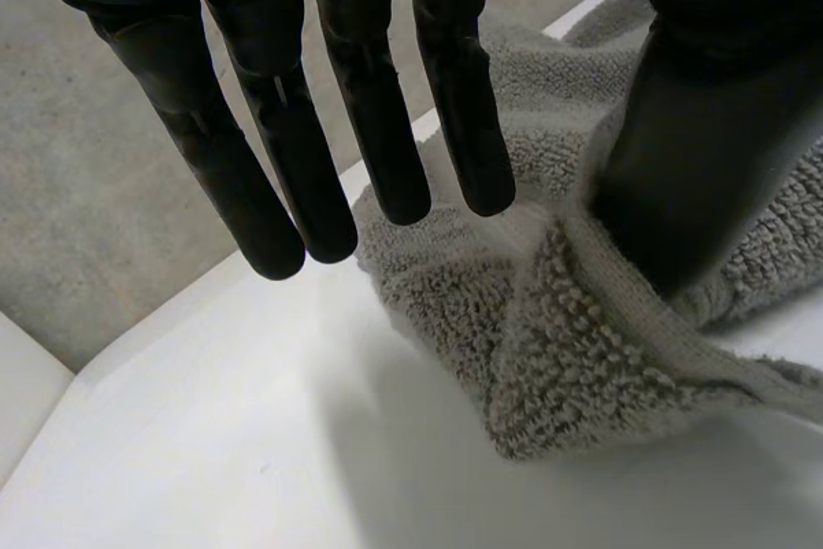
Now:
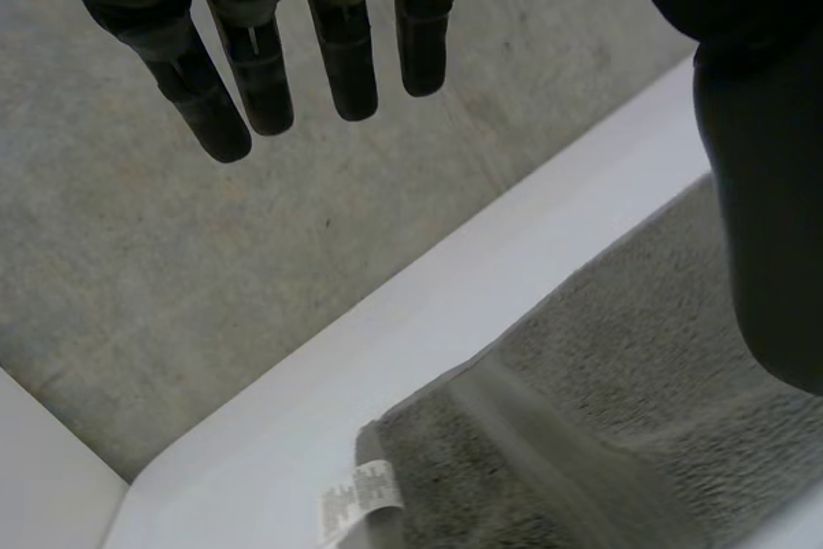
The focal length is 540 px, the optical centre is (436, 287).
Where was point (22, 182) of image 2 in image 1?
out of view
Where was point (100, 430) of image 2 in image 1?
[42, 318]
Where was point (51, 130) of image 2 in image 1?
out of view
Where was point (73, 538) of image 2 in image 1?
[6, 418]
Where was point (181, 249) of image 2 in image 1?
[121, 117]
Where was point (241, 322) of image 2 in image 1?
[194, 203]
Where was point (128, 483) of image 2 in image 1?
[74, 373]
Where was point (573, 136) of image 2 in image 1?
[561, 8]
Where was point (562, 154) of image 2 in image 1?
[548, 26]
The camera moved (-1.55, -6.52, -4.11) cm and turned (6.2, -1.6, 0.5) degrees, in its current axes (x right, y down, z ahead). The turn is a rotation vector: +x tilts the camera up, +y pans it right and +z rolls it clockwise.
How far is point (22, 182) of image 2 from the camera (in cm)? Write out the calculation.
Match in image 1: out of view, so can't triangulate
Depth by eye ≈ 53.0 cm
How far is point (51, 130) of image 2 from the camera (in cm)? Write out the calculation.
Match in image 1: out of view, so can't triangulate
Depth by eye ≈ 52.9 cm
